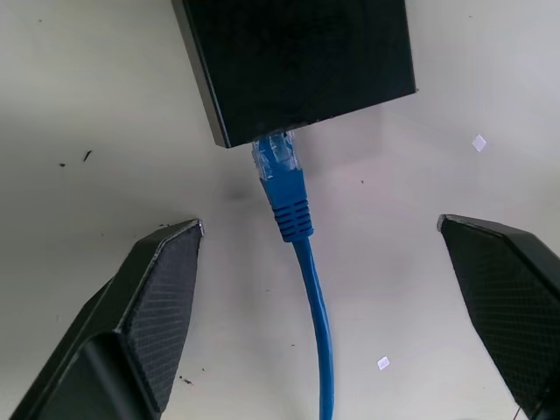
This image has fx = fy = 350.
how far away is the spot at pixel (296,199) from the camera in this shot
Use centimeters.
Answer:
9.4 cm
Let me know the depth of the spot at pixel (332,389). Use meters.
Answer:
0.117 m
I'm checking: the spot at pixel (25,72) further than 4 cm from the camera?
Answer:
yes
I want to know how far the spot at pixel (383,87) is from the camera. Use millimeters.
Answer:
85 mm
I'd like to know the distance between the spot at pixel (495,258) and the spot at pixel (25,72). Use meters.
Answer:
0.116 m
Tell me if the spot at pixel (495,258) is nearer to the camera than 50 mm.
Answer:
no
